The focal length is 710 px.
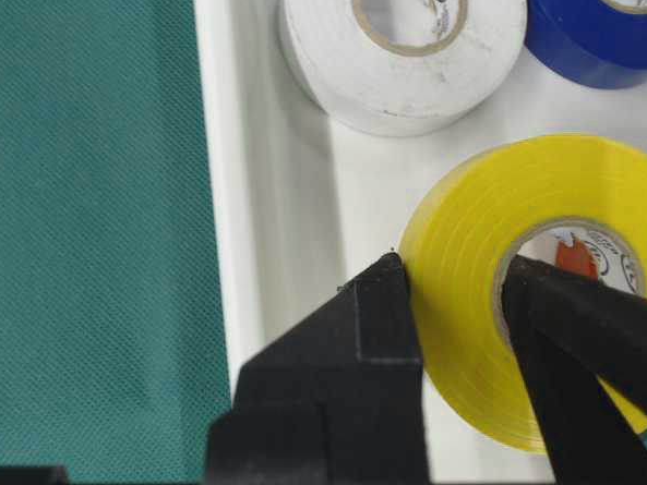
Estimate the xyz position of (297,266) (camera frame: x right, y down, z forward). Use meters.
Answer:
(-0.008, 0.007, 0.218)

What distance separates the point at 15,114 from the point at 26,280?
51 millimetres

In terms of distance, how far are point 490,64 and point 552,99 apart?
0.041 meters

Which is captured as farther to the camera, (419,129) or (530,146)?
(419,129)

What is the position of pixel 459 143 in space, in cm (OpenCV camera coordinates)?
(4.6, -3.3, 23.9)

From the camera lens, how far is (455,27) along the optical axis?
221 millimetres

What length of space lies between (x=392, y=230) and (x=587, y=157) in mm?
84

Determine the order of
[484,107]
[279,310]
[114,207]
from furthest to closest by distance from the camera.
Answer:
[484,107] > [114,207] > [279,310]

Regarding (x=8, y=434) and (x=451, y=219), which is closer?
(x=451, y=219)

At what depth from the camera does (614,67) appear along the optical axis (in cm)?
23.3

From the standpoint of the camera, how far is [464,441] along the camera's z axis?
0.226 meters

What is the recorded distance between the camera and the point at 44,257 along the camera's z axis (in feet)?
0.693

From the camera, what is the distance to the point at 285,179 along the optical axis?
22.1cm

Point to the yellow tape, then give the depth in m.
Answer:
[537,188], 0.155 m

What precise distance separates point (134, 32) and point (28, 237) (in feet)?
0.238

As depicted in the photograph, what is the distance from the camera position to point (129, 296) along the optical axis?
21.4 centimetres

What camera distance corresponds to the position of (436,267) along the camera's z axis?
0.154m

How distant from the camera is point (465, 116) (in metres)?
0.241
